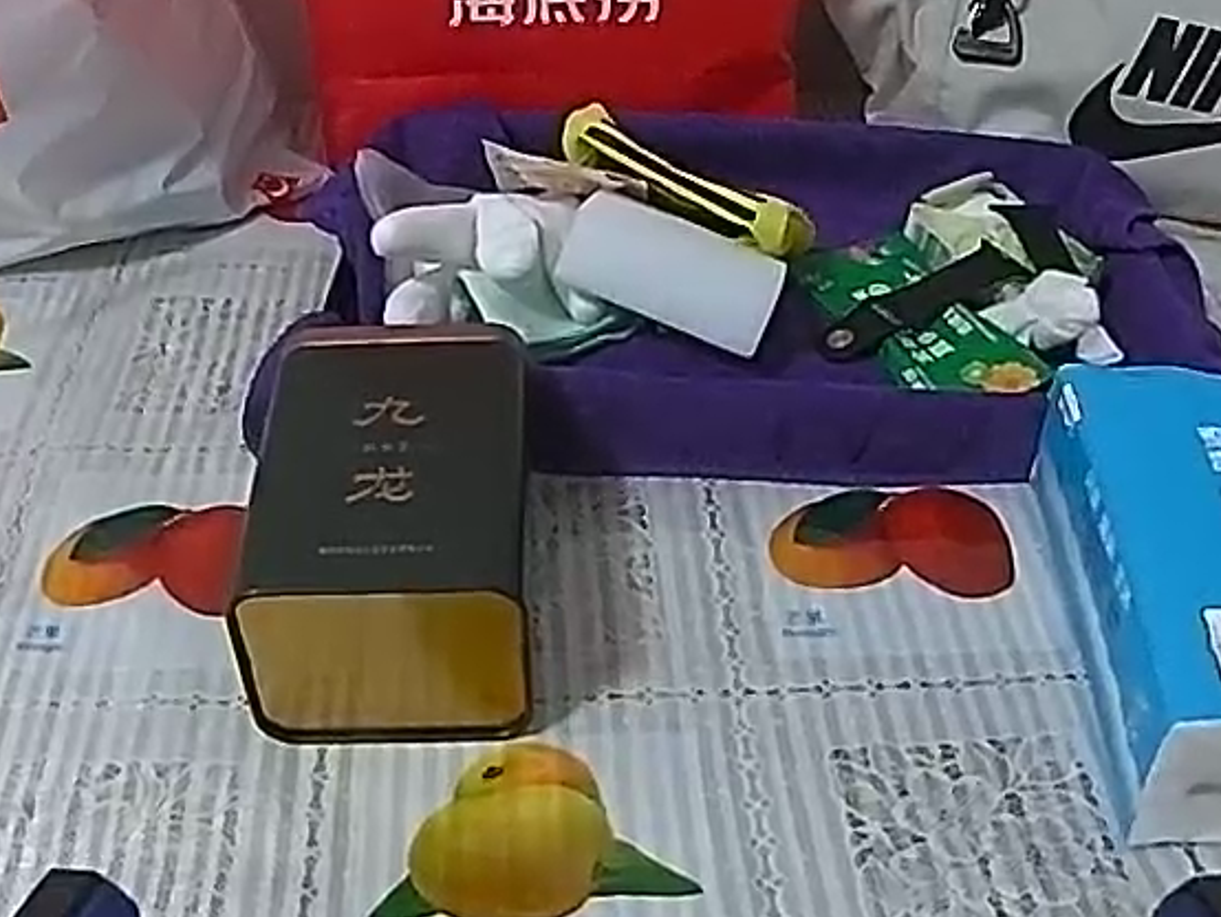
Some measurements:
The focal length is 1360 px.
Q: For a grab at the centre of this view, which way should the robot correct to get the grey pouch seen at [1178, 47], left or right?
A: Right.
Q: If you read the photo like a line of English text, does the grey pouch seen at [1178, 47] come before or after the middle?
A: After.
